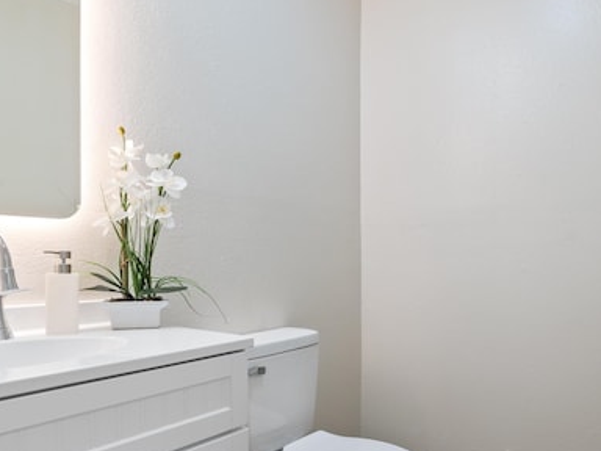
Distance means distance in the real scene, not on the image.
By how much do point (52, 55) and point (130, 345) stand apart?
2.52 ft

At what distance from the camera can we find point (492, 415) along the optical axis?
182cm

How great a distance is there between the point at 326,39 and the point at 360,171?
1.90 ft

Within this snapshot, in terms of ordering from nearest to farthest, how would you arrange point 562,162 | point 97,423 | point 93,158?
point 97,423
point 93,158
point 562,162

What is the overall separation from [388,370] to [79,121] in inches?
60.1

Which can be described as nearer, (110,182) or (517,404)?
(110,182)

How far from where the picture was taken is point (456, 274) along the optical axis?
1.94 m

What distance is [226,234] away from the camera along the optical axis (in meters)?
1.67

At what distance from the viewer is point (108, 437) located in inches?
34.5

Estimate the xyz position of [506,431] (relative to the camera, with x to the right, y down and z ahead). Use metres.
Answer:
(0.80, 0.80, 1.79)

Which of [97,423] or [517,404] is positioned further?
[517,404]

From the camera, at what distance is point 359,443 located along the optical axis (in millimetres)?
1519

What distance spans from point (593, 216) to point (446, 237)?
0.57m

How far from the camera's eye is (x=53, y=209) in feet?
4.34

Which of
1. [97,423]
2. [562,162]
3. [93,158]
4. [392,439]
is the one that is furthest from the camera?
[392,439]

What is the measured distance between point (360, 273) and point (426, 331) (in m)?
0.40

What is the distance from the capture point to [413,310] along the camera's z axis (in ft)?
6.76

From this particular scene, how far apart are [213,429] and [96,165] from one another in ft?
2.54

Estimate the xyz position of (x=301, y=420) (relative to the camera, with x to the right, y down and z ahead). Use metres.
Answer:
(0.01, 0.64, 1.60)

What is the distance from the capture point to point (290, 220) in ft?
6.22

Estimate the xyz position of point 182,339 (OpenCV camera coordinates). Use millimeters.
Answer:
(-263, 261, 1158)

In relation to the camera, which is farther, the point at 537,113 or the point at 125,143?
the point at 537,113

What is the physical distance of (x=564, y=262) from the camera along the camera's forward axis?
5.48ft
